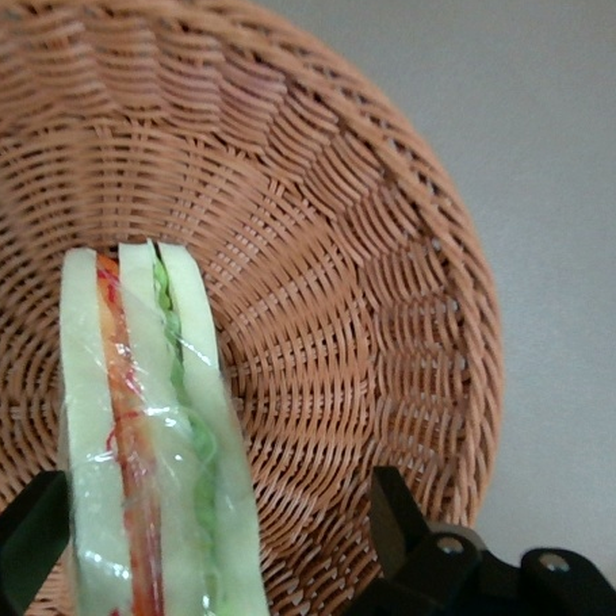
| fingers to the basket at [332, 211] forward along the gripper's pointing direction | 6.5 centimetres |
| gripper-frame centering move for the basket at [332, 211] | Right 2.8 centimetres, up 7.8 centimetres |
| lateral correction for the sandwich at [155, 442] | Left |
